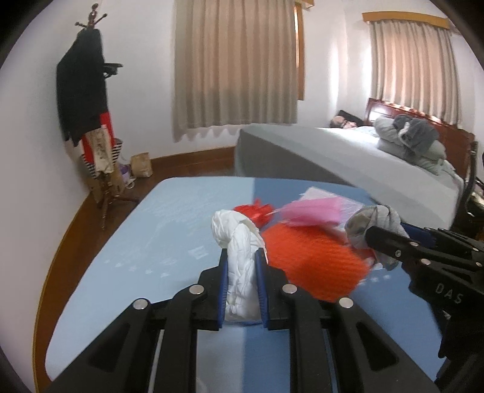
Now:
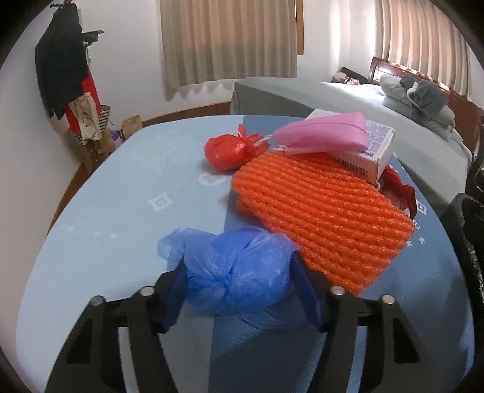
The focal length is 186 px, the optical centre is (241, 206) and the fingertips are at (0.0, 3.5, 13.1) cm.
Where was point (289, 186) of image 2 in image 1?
[289, 249]
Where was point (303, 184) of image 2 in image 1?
[298, 247]
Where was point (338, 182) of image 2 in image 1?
[319, 244]
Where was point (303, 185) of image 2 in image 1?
[298, 247]
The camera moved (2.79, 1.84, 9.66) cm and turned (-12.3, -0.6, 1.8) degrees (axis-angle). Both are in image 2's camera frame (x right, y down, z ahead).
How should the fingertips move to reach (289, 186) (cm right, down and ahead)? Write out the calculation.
Same point in image 1: (289, 249)
Lens distortion: too large to triangulate
Depth by eye: about 14.9 cm
Right of the camera = (x - centre x) * depth / focal length = (289 - 241) * 14.9 / 186 = 3.8 cm
Down from the camera = (y - centre y) * depth / focal length = (186 - 206) * 14.9 / 186 = -1.6 cm
Offset = (right, down, depth) - fingertips = (3.8, -1.6, 14.9) - (0.0, 3.5, 13.1) = (3.8, -5.1, 1.8) cm
Between the fingers? no
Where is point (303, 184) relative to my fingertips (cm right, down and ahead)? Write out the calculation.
Same point in image 1: (298, 247)
Lens distortion: too large to triangulate
Depth by eye: about 14.8 cm
Right of the camera: about 5.2 cm
Down from the camera: about -1.9 cm
Offset = (right, down, depth) - fingertips = (5.2, -1.9, 14.8) - (0.0, 3.5, 13.1) = (5.2, -5.4, 1.7) cm
Between the fingers? no
